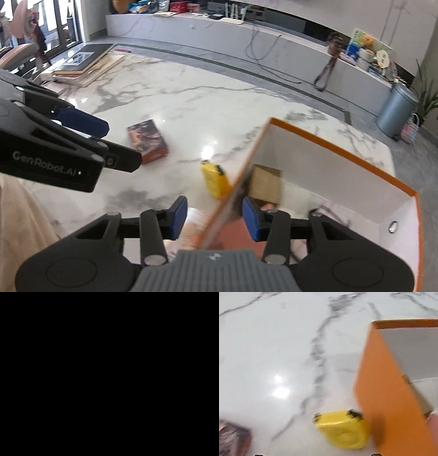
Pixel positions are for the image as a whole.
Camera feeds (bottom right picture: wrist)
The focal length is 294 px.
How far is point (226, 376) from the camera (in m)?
0.398
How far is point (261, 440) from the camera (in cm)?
33.9
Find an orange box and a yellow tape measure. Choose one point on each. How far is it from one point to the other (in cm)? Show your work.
Orange box: at (390, 400), depth: about 29.2 cm
Yellow tape measure: at (342, 429), depth: about 31.2 cm
Difference across the image: about 5.6 cm
Depth difference = 31.2 - 29.2 = 2.0 cm
Total distance = sqrt(difference across the image^2 + depth difference^2) = sqrt(5.6^2 + 2.0^2) = 5.9 cm
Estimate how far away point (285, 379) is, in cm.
40.3
